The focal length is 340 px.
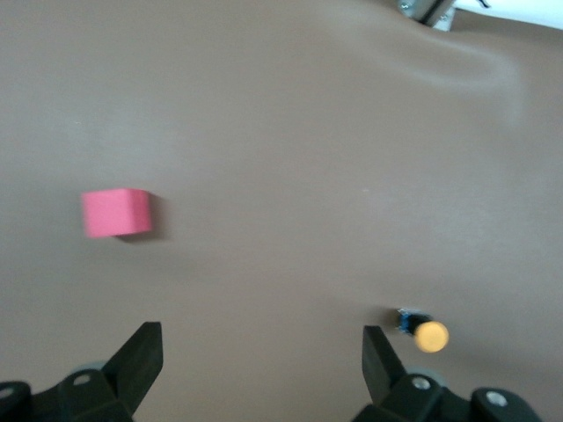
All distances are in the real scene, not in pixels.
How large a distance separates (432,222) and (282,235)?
22.1 centimetres

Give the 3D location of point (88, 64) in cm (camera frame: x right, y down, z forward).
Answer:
(-28.4, -21.8, 48.9)

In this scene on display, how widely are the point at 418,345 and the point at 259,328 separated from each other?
0.237 m

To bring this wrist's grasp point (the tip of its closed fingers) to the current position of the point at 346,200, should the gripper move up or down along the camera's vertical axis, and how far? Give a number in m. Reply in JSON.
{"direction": "up", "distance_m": 0.084}

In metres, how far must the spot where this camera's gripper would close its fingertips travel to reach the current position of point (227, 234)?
0.342

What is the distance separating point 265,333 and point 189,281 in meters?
0.135

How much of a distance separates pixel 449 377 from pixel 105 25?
72.4cm

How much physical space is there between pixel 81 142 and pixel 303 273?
14.81 inches

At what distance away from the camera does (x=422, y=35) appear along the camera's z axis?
1.605ft

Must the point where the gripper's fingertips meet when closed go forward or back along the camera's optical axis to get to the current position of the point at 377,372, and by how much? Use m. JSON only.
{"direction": "back", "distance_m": 0.039}

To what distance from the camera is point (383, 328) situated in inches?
19.82

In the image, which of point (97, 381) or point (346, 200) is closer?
point (97, 381)

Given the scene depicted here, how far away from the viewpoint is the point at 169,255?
49.7 cm

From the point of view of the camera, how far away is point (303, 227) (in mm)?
498

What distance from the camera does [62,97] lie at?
1.608ft

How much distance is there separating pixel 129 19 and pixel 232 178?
0.274m

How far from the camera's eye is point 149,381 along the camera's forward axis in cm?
13.7

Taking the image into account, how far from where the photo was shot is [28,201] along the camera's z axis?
0.494 metres

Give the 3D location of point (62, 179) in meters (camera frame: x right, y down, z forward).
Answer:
(-0.324, -0.051, 0.493)

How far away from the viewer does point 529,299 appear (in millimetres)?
505

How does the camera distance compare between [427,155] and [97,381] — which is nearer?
[97,381]

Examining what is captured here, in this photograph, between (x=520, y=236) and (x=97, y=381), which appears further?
(x=520, y=236)

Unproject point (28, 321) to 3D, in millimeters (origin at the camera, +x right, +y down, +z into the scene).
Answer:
(-377, 157, 498)

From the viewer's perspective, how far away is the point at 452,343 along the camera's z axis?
0.505 metres

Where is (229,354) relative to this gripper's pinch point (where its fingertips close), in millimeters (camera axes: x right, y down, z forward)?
(-71, 145, 337)
